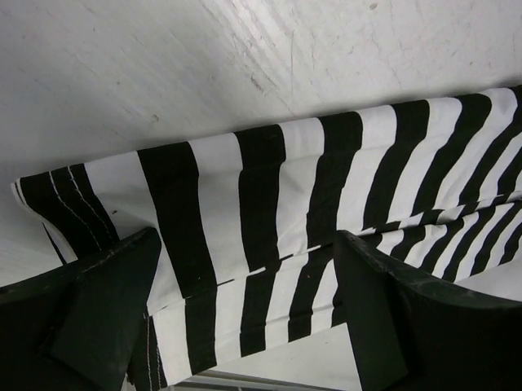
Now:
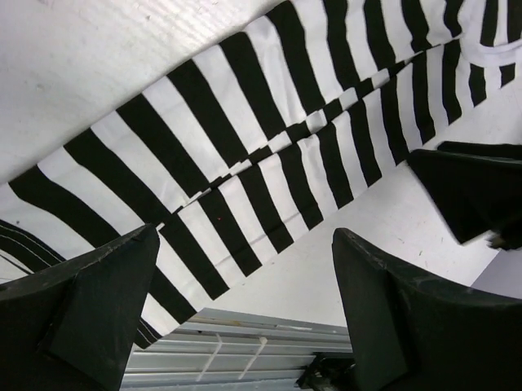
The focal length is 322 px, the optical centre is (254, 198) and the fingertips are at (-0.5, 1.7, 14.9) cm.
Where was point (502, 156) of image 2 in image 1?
out of view
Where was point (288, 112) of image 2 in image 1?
[444, 195]
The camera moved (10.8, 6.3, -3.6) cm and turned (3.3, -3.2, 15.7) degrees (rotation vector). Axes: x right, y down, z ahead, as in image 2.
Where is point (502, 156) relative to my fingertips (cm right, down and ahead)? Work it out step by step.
In image 1: out of view, so can't triangulate
Estimated depth ≈ 27.7 cm
Right of the camera ≈ 21.6 cm
Down from the camera ≈ -3.7 cm
Offset = (right, down, depth) − fingertips = (21.6, -3.7, 27.7) − (-0.5, 1.7, 14.9) = (22.1, -5.4, 12.8) cm
Would closing now pinch that exact spot? no
